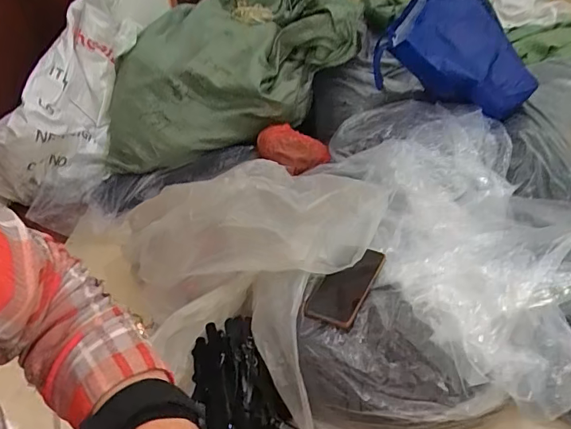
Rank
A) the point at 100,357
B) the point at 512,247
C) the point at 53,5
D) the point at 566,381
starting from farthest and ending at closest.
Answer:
the point at 53,5 > the point at 512,247 > the point at 566,381 > the point at 100,357

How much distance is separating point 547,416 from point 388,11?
144.8 cm

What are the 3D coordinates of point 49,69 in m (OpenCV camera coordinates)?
(-0.609, -0.375, 1.170)

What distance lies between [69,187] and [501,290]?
105.5cm

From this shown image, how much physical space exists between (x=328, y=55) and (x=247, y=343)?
858mm

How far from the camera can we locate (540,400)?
0.601 m

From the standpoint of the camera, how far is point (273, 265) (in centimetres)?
76.1

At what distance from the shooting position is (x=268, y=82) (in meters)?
1.254

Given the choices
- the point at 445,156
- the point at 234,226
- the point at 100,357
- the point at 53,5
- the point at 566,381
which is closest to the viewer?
the point at 100,357

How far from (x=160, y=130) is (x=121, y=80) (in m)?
0.216

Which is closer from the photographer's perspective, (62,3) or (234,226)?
(234,226)

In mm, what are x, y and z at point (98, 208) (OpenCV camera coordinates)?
(-492, -16, 1192)

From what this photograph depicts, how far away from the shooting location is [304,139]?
113.4 cm

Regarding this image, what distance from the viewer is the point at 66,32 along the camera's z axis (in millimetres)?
1210

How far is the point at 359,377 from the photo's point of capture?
0.668m

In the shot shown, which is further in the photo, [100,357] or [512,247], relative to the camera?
[512,247]

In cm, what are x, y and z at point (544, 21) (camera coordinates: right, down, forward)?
(114.1, -84.8, 199.5)

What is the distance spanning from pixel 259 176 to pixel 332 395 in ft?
1.253

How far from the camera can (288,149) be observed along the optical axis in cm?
115.2

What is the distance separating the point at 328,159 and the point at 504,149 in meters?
0.402

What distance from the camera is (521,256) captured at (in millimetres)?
638

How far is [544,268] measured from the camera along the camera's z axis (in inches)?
24.30
